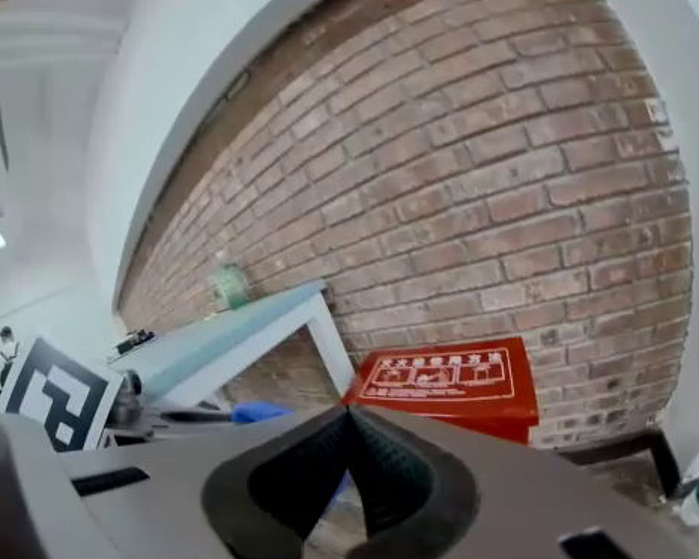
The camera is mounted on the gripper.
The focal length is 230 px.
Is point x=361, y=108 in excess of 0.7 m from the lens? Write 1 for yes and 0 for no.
0
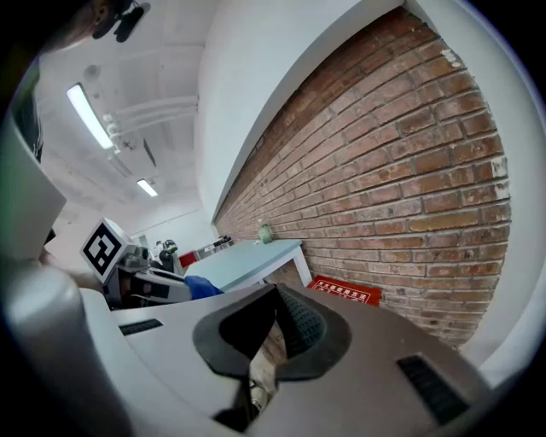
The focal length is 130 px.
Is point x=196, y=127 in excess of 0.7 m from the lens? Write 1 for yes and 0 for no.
1
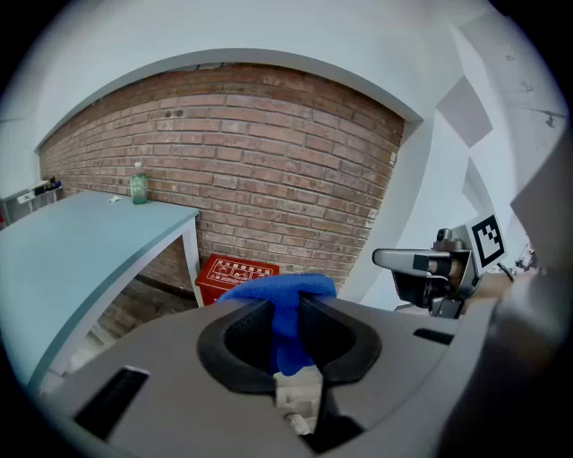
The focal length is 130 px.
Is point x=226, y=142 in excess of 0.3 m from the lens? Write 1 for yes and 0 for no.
1
